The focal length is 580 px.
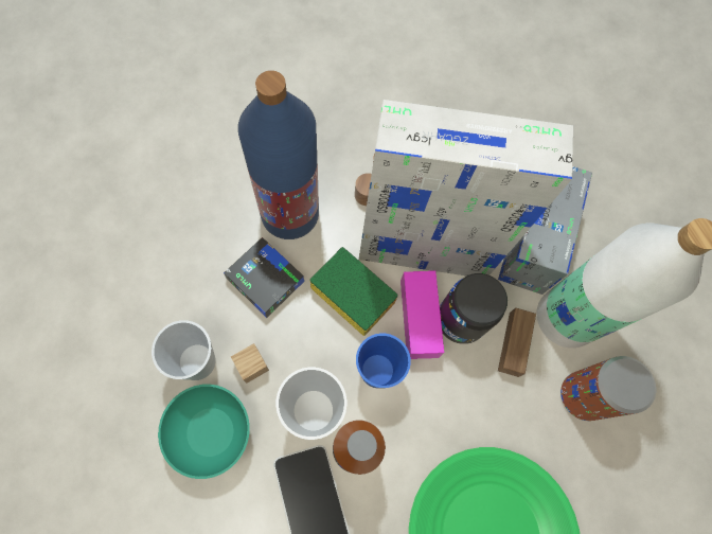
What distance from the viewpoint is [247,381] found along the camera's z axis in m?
0.772

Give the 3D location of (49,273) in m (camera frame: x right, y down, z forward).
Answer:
(-0.444, 0.010, 0.815)

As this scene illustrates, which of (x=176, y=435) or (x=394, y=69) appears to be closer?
(x=176, y=435)

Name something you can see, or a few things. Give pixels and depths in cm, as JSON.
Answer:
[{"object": "block", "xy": [517, 342], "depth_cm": 78.6}, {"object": "bottle", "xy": [281, 157], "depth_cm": 62.6}, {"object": "cube", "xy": [249, 363], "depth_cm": 75.2}, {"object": "jar", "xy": [473, 307], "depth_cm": 71.2}]

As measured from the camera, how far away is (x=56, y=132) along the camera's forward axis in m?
0.889

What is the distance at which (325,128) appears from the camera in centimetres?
91.3

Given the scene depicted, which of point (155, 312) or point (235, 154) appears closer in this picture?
point (155, 312)

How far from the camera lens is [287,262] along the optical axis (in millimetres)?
809

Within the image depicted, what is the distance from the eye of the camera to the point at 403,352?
731 millimetres

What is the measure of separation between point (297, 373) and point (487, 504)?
30.0 cm

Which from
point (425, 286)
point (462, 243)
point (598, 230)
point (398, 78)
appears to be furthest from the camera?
point (398, 78)

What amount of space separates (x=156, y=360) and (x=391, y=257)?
0.343 metres

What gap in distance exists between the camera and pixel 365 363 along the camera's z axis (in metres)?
0.791

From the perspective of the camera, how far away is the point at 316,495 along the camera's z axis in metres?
0.730

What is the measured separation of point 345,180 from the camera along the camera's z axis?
0.885 m

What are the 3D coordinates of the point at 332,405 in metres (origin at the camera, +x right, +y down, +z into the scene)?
(-0.032, 0.184, 0.771)

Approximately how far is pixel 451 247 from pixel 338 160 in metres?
0.252

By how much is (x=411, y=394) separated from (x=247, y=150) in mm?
389
